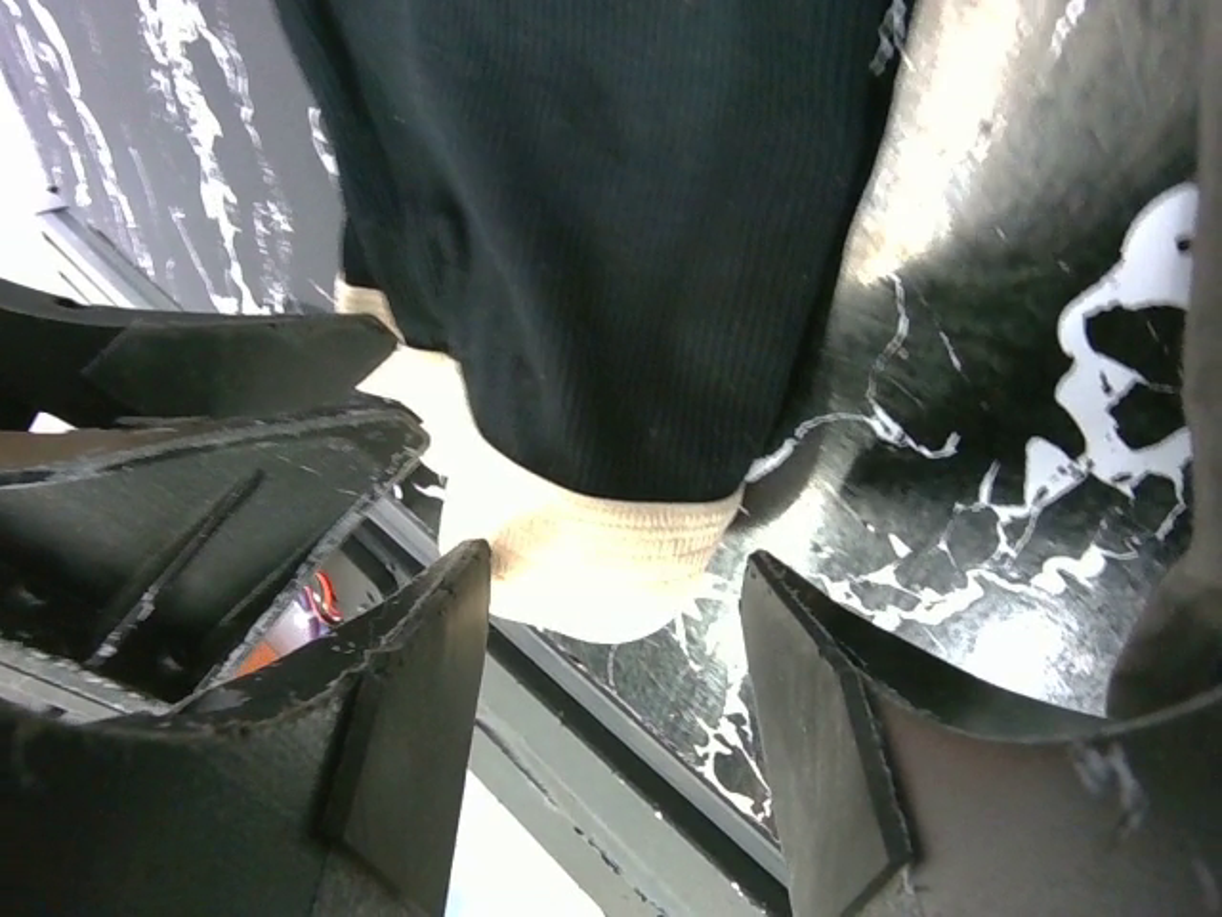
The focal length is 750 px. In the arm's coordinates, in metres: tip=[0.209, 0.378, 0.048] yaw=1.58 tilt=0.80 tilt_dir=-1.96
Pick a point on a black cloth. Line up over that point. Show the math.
Black cloth: at (600, 195)
Going straight down, the gripper lands at: (616, 559)
Gap right in the picture ≈ -0.018 m
Gap up in the picture ≈ 0.065 m
Picture right, in the arm's axes = (cos(yaw), sin(yaw)) = (cos(1.58), sin(1.58)) = (-0.009, 1.000)
Picture up, in the arm's axes = (-sin(yaw), cos(yaw)) = (-1.000, -0.009)
Move = gap right × picture right + gap up × picture up = -0.018 × (-0.009, 1.000) + 0.065 × (-1.000, -0.009) = (-0.065, -0.019) m
Goal = tip + move = (0.209, 0.378) + (-0.065, -0.019) = (0.144, 0.359) m
Length of the move = √((-0.065)² + (-0.019)²) = 0.068 m
Lined up already (within 0.02 m)? 0.068 ≥ 0.02, so no
